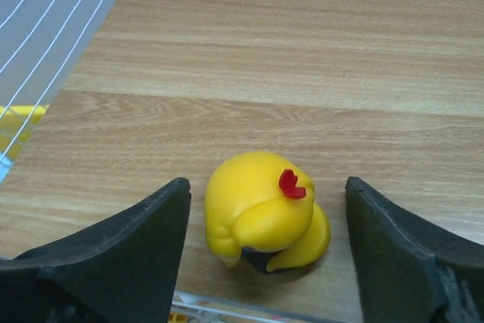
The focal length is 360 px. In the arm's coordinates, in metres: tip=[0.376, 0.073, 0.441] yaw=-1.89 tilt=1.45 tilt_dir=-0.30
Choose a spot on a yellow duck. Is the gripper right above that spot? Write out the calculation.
Yellow duck: at (263, 216)
Where the gripper would land: (266, 186)
Offset right in the picture: about 0.008 m
Offset up in the picture: about -0.029 m
Picture right, in the arm's axes = (cos(yaw), sin(yaw)) = (cos(-1.89), sin(-1.89)) = (-0.314, -0.949)
Picture up, in the arm's axes = (-sin(yaw), cos(yaw)) = (0.949, -0.314)
Move = offset right * picture right + offset up * picture up = 0.008 * (-0.314, -0.949) + (-0.029) * (0.949, -0.314) = (-0.030, 0.002) m
New position = tip + move = (0.376, 0.073) + (-0.030, 0.002) = (0.346, 0.075) m
Distance to move = sqrt((-0.030)^2 + 0.002^2) = 0.030 m
Lined up (within 0.02 m)? 0.030 >= 0.02, so no
